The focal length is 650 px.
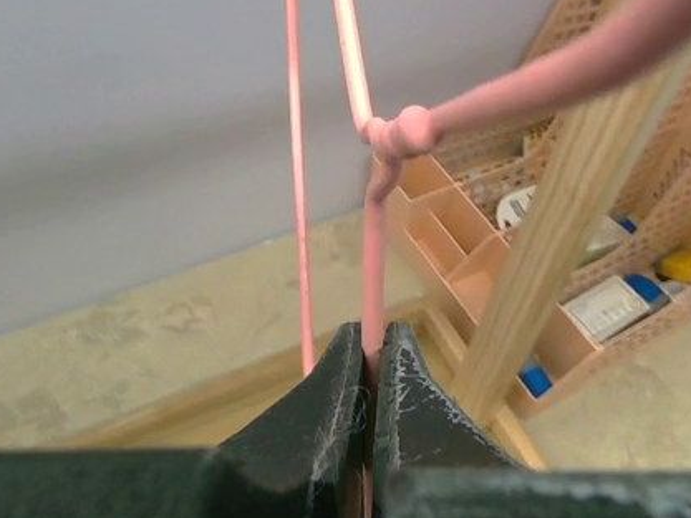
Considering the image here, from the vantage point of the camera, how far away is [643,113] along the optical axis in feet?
1.007

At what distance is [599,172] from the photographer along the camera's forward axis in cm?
34.7

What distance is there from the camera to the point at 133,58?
0.531 metres

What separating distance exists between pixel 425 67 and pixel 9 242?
0.439 metres

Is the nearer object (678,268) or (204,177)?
(204,177)

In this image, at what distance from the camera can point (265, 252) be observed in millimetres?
756

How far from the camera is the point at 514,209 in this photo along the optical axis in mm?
788

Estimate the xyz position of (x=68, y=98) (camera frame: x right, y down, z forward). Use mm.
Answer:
(-219, -129, 531)

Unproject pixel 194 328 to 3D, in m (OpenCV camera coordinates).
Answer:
(-0.153, 0.071, 0.687)

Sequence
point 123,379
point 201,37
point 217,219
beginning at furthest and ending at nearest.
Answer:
point 217,219, point 123,379, point 201,37

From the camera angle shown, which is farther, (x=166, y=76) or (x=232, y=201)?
(x=232, y=201)

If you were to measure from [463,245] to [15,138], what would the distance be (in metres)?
0.439

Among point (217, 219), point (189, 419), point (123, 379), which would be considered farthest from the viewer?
point (217, 219)

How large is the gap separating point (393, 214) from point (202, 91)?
266mm

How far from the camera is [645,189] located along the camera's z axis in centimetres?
77.9

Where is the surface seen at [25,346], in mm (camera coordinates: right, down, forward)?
(-308, 84, 662)

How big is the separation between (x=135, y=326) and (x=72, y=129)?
0.722 feet

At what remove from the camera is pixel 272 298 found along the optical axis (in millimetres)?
717

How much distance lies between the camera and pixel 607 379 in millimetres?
676

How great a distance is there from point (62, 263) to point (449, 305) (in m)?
0.388

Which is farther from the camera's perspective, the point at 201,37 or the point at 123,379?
the point at 123,379

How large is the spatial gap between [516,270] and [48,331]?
0.474 m

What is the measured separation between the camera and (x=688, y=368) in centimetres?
69.1
